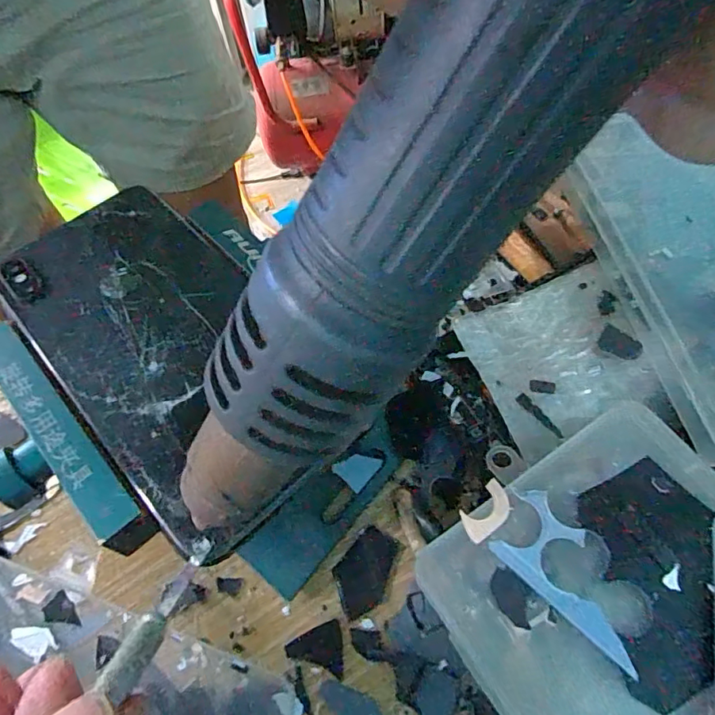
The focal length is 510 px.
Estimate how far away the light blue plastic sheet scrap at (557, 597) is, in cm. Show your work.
Edge pixels: (488, 541), (638, 676)
Real size ≈ 6.1 cm
Size in pixels = √((638 - 488)² + (676 - 541)²) = 202 px
Depth = focal length × real size / size in pixels = 510 × 6.1 / 202 = 15.4 cm
